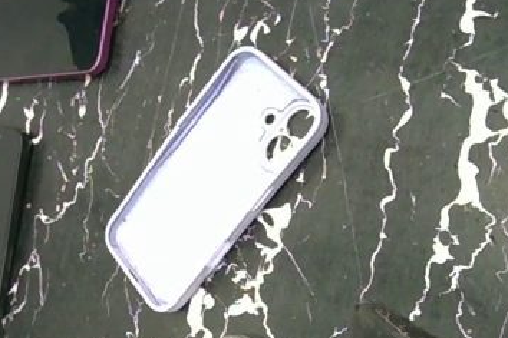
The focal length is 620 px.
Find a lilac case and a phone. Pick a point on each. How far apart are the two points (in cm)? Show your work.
Lilac case: at (236, 148), depth ≈ 35.3 cm
Phone: at (49, 22), depth ≈ 44.7 cm
Offset across the image ≈ 16.7 cm
Depth offset = 44.7 − 35.3 = 9.4 cm
Distance = √(offset across the image² + depth offset²) = √(16.7² + 9.4²) = 19.2 cm
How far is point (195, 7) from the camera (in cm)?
38.2
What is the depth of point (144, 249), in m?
0.385
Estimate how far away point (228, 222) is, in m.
0.352
